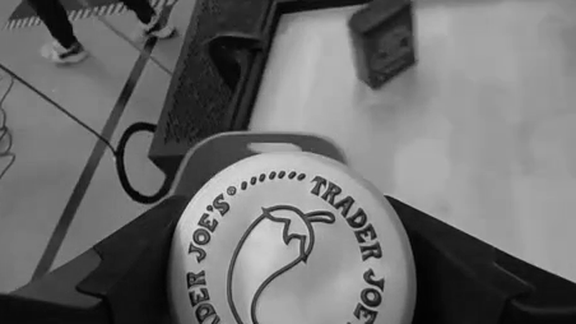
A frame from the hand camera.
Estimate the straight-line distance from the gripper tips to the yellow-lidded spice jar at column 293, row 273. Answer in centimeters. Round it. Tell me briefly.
About 4 cm straight-line.
